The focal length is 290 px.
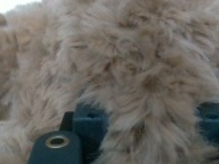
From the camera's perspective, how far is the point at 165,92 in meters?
0.084

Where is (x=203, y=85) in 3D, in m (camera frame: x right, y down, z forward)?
(0.029, 0.001, 0.088)

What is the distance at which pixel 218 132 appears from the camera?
7.9 centimetres

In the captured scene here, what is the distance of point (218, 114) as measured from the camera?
8.2cm

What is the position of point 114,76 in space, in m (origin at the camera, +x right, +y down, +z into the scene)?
(0.002, -0.002, 0.088)

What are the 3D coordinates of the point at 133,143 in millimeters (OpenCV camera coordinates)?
(7, 17, 78)

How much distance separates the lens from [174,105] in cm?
8.3

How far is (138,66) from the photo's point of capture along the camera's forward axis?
88 millimetres

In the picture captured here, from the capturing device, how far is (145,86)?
85 mm

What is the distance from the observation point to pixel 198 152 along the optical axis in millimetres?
77

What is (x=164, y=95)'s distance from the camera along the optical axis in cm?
8.4

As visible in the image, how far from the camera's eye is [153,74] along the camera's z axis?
0.087m
